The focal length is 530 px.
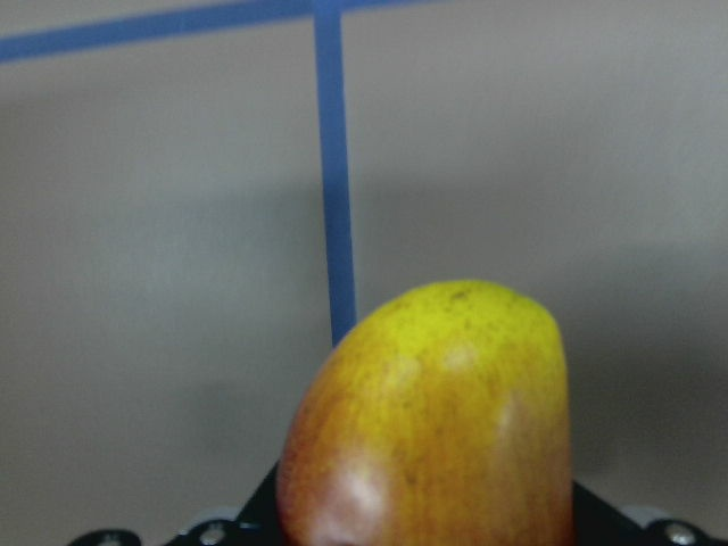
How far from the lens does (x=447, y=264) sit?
0.20 meters

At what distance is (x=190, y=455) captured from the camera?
0.23 meters

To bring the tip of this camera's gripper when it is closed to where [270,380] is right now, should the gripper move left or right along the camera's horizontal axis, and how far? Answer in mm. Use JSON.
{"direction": "left", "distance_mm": 52}

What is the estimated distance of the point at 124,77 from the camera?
213 mm

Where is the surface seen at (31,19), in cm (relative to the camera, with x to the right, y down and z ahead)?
(-14.0, -10.6, 21.8)

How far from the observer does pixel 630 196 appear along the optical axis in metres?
0.18

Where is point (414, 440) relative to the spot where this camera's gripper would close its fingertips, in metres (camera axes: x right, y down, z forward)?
(-0.004, -0.028, -0.066)

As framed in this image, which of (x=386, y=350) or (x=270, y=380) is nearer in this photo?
(x=386, y=350)

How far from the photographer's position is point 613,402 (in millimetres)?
192

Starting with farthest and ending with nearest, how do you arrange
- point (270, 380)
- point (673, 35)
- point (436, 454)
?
point (270, 380) > point (673, 35) > point (436, 454)

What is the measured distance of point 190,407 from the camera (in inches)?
8.79

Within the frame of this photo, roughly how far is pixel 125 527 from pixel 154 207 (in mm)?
143

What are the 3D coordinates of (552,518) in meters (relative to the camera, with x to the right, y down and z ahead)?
(0.038, 0.050, 0.108)

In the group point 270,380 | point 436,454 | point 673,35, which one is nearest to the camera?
point 436,454

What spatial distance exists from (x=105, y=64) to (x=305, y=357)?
0.473 feet

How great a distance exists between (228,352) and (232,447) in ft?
0.13

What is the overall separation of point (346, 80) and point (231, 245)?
0.08 m

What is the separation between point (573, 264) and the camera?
7.46 inches

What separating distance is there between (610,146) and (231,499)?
20.4cm

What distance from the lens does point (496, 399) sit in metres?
0.10

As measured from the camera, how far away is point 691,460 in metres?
0.19

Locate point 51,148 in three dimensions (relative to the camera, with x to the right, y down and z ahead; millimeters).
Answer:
(-133, -54, 222)

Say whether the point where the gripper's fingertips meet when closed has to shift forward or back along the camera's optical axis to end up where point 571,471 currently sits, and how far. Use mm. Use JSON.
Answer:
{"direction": "back", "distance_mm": 30}

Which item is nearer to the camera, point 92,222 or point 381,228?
point 381,228

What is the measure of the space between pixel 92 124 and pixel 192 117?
0.148 feet

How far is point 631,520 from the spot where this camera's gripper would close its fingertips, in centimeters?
6.8

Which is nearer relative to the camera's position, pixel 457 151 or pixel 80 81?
pixel 457 151
